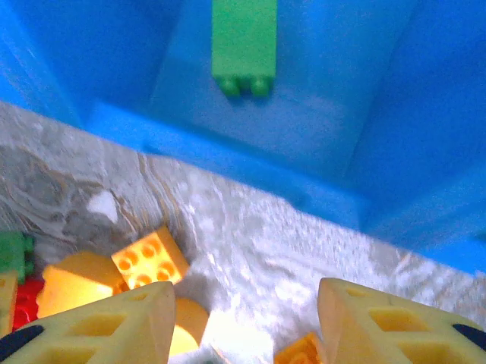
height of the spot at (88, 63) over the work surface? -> 5.9 cm.
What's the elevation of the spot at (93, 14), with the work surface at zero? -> 6.0 cm.
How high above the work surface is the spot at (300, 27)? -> 0.0 cm.
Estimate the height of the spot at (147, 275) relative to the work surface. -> 2.1 cm.
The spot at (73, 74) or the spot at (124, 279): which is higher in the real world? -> The spot at (73, 74).
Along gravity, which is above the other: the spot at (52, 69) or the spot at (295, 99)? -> The spot at (52, 69).
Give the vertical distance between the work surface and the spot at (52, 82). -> 7.3 cm.
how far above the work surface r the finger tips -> 9.3 cm.
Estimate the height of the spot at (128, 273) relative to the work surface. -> 2.1 cm.
